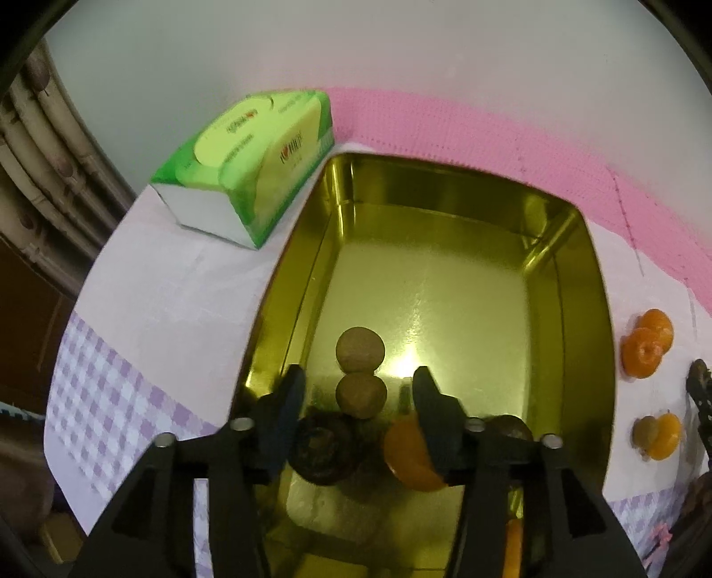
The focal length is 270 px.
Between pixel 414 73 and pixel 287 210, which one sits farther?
pixel 414 73

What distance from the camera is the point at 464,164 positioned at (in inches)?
8.88

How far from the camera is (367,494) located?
0.405 feet

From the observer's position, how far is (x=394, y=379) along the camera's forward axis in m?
0.15

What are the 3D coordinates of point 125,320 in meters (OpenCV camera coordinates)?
(-0.198, 0.017, 0.173)

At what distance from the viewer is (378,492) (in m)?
0.12

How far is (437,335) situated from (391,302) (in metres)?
0.03

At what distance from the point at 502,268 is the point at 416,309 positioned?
7.3 cm

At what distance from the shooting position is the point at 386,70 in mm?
264

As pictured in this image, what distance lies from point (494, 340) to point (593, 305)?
0.233ft

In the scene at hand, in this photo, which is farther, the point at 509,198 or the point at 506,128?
the point at 506,128

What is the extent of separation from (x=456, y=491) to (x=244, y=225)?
211 millimetres

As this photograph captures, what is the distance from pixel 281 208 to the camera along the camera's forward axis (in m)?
0.20

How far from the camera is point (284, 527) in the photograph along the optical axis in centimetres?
11.5

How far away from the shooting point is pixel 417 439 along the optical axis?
0.11m

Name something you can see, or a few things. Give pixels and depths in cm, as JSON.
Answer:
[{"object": "tissue pack", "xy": [249, 164], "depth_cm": 14.8}, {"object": "dark fruit", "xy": [321, 449], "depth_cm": 11.4}, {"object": "gold rectangular tin", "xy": [565, 284], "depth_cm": 15.5}]

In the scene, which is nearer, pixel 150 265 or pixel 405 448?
pixel 405 448

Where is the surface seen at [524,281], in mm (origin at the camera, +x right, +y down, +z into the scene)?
(120, -13, 171)
